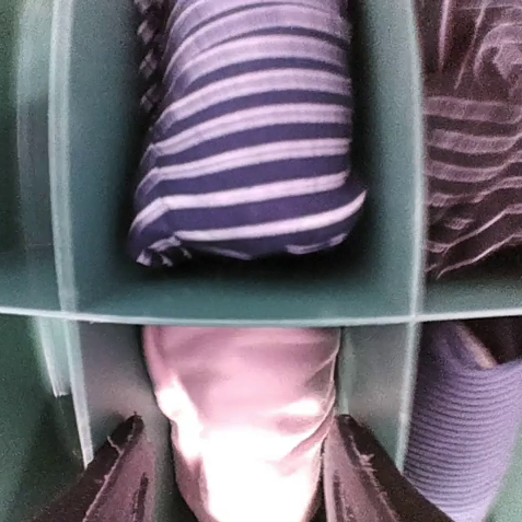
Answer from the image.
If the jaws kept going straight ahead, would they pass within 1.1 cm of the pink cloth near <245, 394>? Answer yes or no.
no
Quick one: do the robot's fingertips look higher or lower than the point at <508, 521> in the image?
higher
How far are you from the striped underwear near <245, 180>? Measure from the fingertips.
73 mm
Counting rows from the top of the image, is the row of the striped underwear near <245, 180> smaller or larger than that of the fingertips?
smaller
